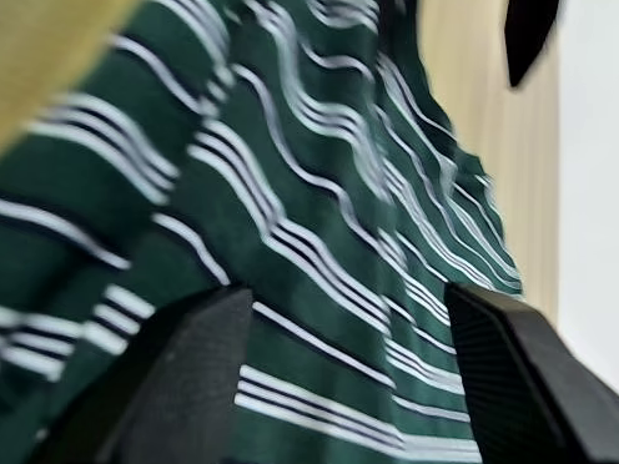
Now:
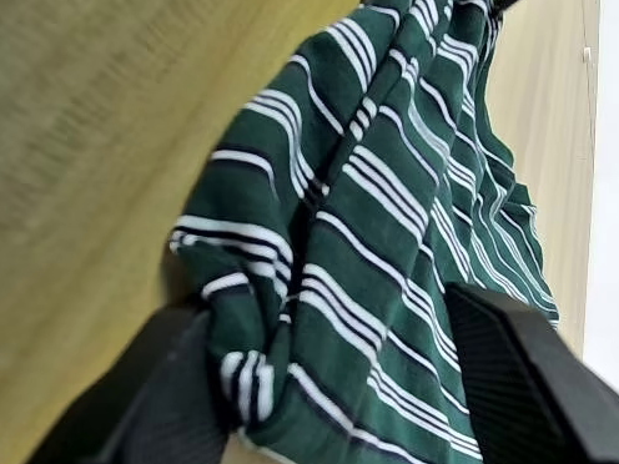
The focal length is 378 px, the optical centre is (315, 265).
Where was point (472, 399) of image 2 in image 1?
on the gripper
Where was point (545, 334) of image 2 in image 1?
on the gripper
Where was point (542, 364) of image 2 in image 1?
on the gripper
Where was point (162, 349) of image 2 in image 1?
on the gripper
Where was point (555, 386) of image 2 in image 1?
on the gripper
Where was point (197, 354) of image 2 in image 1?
on the gripper
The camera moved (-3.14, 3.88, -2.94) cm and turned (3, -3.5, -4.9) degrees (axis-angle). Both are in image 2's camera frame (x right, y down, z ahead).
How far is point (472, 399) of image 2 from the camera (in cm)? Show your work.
In image 1: it moves with the camera, so can't triangulate
Depth by eye ≈ 8.0 cm
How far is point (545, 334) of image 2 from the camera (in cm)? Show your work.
In image 1: it moves with the camera, so can't triangulate
Depth by eye ≈ 6.8 cm
